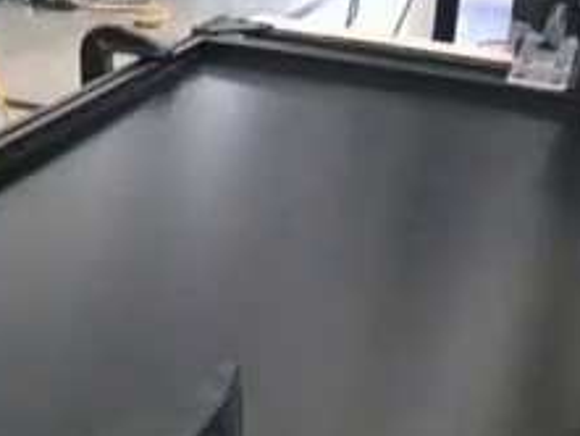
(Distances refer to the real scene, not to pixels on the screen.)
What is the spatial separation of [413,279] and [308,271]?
0.186 feet

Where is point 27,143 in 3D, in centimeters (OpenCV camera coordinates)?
(-17.3, -4.9, 58.1)

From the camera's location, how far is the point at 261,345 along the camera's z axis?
15.66 inches

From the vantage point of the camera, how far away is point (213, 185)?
55.1 centimetres

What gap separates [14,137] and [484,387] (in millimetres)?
356

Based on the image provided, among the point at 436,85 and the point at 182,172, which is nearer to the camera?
the point at 182,172

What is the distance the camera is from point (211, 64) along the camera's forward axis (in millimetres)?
776

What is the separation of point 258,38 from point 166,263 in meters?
0.410

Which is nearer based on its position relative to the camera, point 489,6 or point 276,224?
point 276,224

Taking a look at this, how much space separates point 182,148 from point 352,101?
17.0 cm

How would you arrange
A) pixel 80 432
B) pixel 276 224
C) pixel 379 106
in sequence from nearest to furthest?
pixel 80 432
pixel 276 224
pixel 379 106

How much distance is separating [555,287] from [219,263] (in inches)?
7.19

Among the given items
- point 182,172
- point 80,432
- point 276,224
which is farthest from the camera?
point 182,172

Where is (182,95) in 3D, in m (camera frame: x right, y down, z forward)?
(-0.086, -0.098, 0.702)

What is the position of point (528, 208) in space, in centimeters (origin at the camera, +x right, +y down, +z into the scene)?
(15.4, -0.6, 53.7)

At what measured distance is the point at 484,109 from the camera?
69.8 centimetres

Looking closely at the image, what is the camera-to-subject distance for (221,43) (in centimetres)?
79.0

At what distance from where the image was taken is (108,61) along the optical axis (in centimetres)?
74.5

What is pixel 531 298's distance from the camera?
0.439m

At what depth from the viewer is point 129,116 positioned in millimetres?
655

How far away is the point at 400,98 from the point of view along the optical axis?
716mm

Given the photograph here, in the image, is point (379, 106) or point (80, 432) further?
point (379, 106)

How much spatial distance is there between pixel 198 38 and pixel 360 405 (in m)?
0.513
